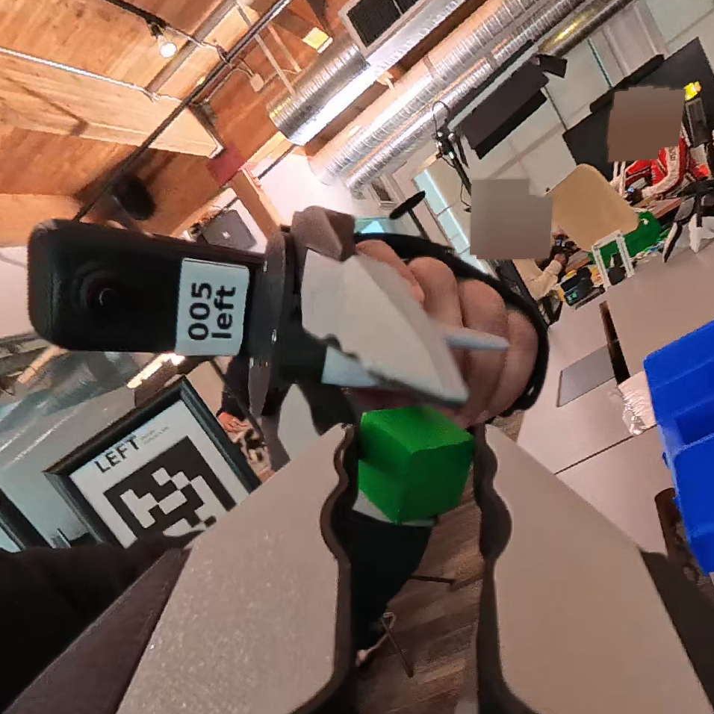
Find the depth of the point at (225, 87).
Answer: ~210.3 inches
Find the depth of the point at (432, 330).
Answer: ~6.1 inches
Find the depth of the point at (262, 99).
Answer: ~212.4 inches
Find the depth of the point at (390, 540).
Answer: ~15.0 inches
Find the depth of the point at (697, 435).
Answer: ~17.6 inches
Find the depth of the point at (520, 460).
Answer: ~4.5 inches
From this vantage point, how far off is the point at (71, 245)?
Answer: ~9.1 inches
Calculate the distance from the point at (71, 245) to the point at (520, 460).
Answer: ~7.2 inches
